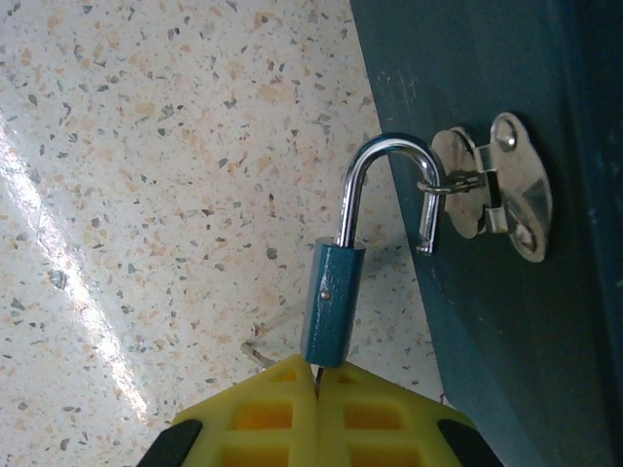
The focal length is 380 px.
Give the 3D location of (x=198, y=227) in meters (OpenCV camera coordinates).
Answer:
(-0.034, -0.003, 0.114)

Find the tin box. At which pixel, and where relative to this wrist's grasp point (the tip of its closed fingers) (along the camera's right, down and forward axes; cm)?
(516,321), offset (3.5, -2.0, -2.6)

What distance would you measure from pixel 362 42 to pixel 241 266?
0.246 feet

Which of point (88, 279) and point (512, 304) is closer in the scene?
point (512, 304)

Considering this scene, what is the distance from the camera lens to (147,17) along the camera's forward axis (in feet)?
0.344

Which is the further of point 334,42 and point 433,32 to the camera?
point 334,42

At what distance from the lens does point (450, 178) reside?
7.2 cm

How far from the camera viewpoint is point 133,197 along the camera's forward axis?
4.34 inches

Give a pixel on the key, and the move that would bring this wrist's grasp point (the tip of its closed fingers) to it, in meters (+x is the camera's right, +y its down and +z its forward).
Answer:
(316,371), offset (-0.001, -0.005, -0.010)

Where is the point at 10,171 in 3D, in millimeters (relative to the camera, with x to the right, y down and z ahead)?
(-84, -18, 105)

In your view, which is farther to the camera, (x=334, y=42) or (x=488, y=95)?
(x=334, y=42)

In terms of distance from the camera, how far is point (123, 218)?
4.35 inches

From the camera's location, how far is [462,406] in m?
0.117

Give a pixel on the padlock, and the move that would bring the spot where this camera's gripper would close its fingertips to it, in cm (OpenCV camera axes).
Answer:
[332,302], offset (0.2, -2.2, -1.8)

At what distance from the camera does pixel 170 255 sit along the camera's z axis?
4.47 inches

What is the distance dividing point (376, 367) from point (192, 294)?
0.064 m

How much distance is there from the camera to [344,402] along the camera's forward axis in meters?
0.070

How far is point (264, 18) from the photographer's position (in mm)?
109

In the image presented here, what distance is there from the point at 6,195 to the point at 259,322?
0.081 m

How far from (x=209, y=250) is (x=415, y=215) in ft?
0.202
